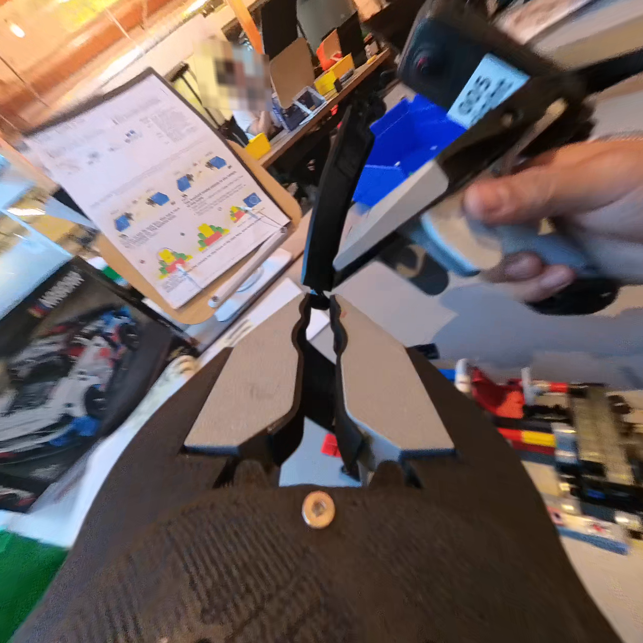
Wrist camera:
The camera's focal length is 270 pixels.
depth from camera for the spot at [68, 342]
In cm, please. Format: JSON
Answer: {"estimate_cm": 48.1}
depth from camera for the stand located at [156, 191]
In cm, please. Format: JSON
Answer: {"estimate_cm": 50.7}
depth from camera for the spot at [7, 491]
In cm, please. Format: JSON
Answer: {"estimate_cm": 50.7}
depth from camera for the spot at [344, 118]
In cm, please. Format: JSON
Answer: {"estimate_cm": 11.7}
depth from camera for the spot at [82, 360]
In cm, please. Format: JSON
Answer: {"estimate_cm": 50.2}
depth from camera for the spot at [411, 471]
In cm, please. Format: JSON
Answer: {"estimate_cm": 6.0}
